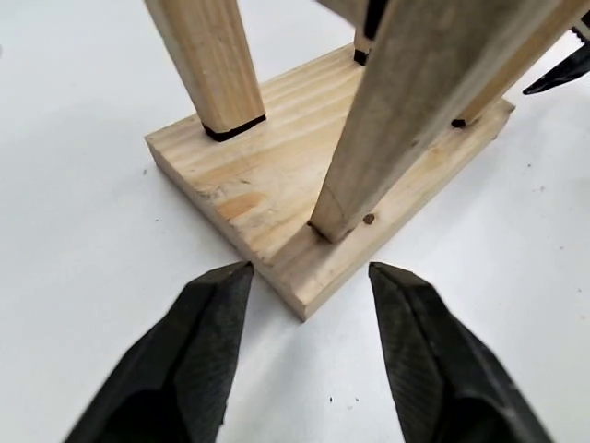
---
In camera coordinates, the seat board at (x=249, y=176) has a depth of 15.3 cm.
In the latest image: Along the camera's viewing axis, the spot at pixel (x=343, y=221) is 11.7 cm out.
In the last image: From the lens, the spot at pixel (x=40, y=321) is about 13.1 cm away.
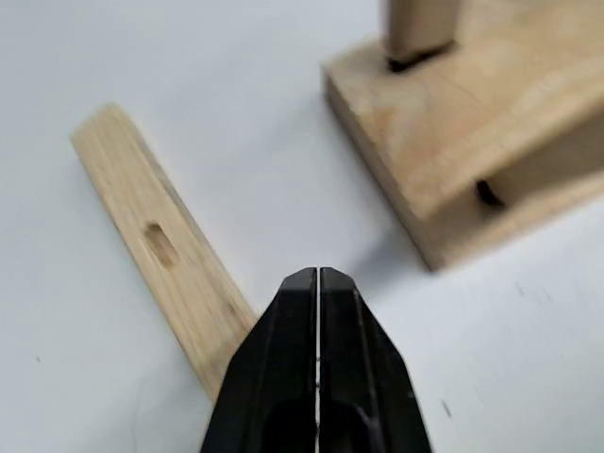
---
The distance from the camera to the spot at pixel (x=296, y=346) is 6.4 cm.
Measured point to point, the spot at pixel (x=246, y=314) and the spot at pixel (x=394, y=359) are 9.1 cm apart.
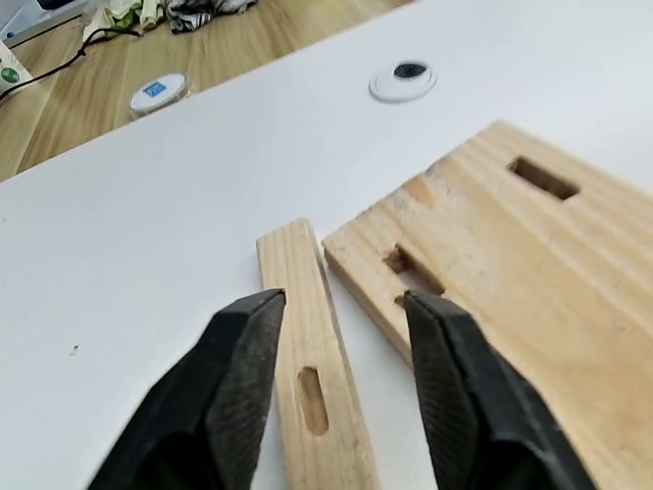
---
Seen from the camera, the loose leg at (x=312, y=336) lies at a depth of 15.4 cm.
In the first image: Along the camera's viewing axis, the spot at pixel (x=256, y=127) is 17.2 cm out.
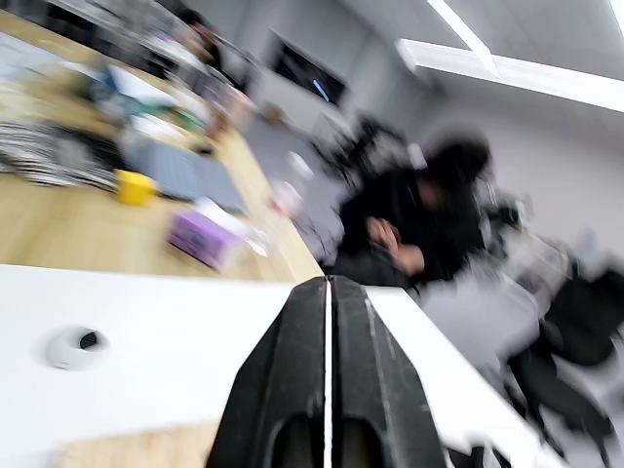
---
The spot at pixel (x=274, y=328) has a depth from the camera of 6.9 cm.
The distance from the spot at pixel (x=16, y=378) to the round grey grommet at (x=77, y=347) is 5.6 cm.
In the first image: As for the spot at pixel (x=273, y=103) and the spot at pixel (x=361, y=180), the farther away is the spot at pixel (x=273, y=103).
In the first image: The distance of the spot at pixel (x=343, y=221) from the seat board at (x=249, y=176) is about 6.5 cm.
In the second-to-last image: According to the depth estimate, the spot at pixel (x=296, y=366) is 14.7 cm from the camera.
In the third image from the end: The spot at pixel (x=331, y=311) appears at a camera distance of 7.1 cm.
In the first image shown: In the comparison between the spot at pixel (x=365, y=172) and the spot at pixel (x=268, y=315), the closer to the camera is the spot at pixel (x=365, y=172).
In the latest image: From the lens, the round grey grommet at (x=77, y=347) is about 32.4 cm away.
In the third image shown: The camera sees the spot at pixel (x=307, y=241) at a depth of 18.6 cm.
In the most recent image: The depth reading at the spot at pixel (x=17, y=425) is 24.8 cm.
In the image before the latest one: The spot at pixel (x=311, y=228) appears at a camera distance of 19.3 cm.
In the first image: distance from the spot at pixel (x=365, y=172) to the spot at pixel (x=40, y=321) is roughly 16.1 cm
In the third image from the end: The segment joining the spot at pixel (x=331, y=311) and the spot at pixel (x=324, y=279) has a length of 1.3 cm.
